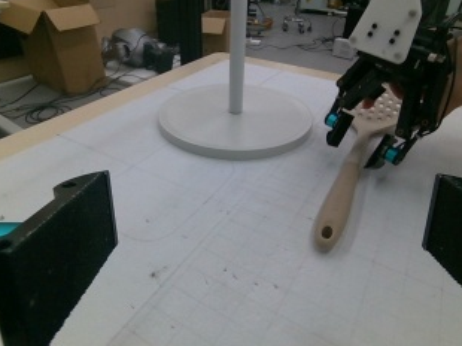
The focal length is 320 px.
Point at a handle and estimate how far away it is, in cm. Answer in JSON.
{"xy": [330, 224], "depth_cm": 26.4}
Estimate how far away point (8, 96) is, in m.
2.08
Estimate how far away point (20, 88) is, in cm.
219.4
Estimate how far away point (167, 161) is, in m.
0.36
